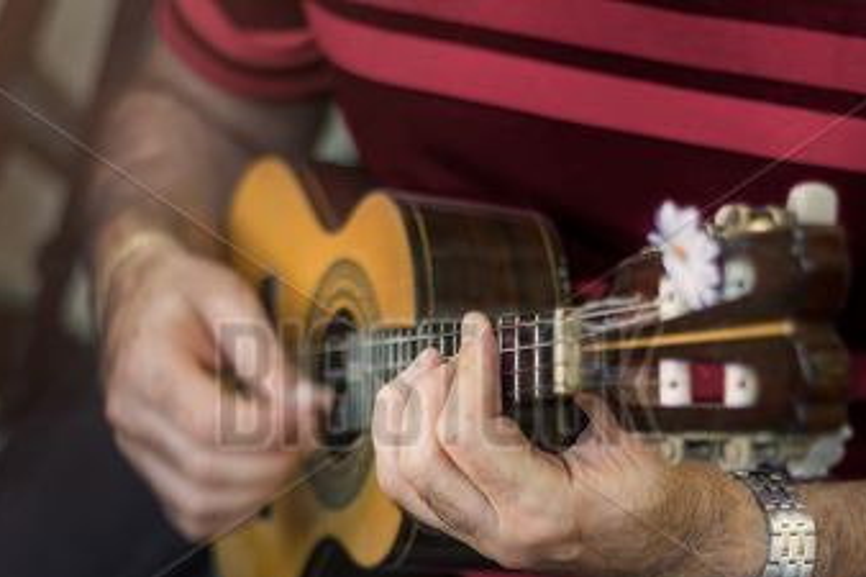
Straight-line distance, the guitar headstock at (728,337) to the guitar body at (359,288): 261 millimeters.
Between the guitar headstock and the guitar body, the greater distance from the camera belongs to the guitar body.
